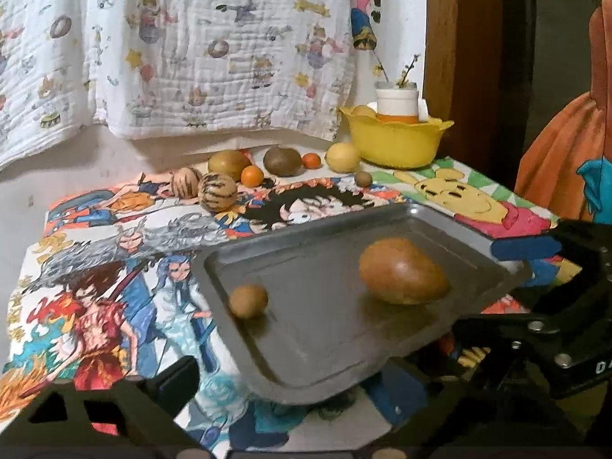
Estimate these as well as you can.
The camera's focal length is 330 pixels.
(1) The left gripper takes the larger brown fruit at (402, 272) and the right gripper takes the small brown fruit at (248, 301), both held across their width. Which gripper is closed further, left arm or right arm?
Solution: right arm
(2) If something is placed just right of the small brown fruit at (248, 301) in the picture, is it on the side of the small brown fruit at (248, 301) that faces the larger brown fruit at (402, 272)?
Solution: yes
(3) A case fits the larger brown fruit at (402, 272) snugly. Would there be room to spare if the small brown fruit at (248, 301) were put in it instead?
Solution: yes
(4) If we keep only the pixel columns to the left of the larger brown fruit at (402, 272)'s center, is the small brown fruit at (248, 301)'s center kept?
Solution: yes
